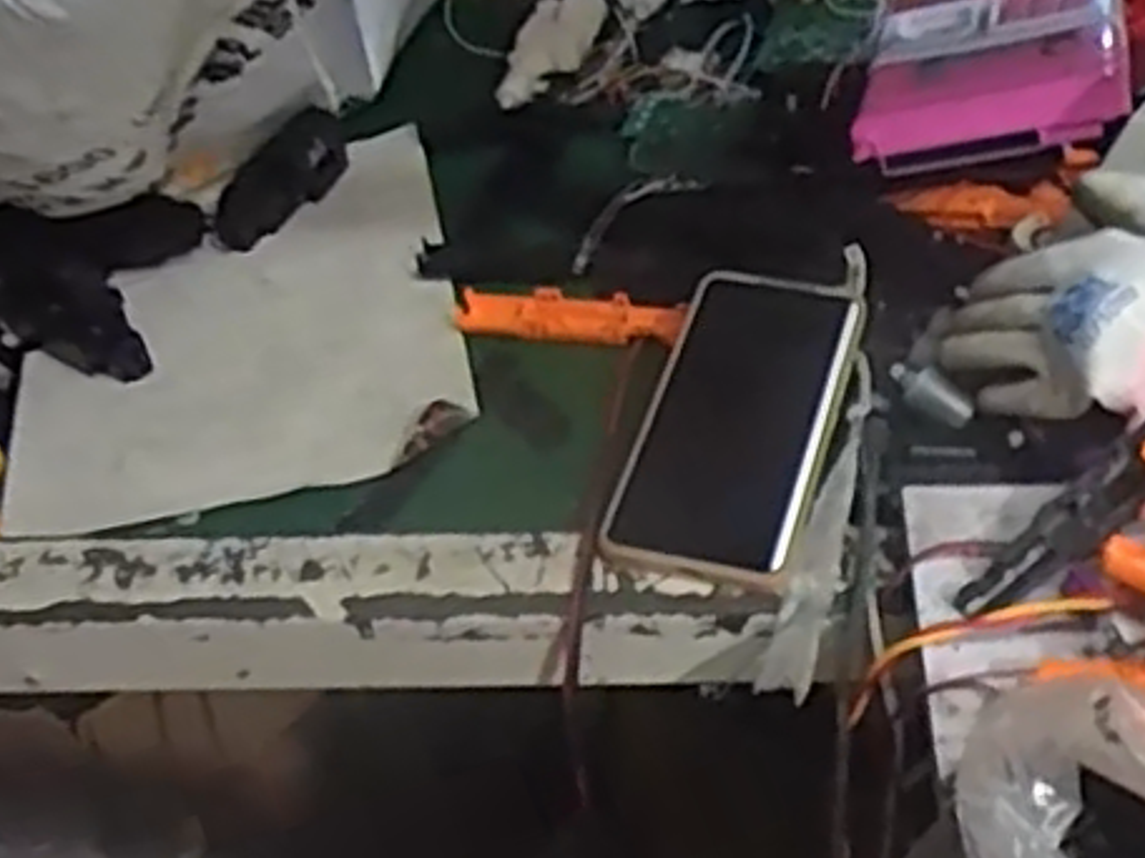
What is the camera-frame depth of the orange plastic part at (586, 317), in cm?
70.1
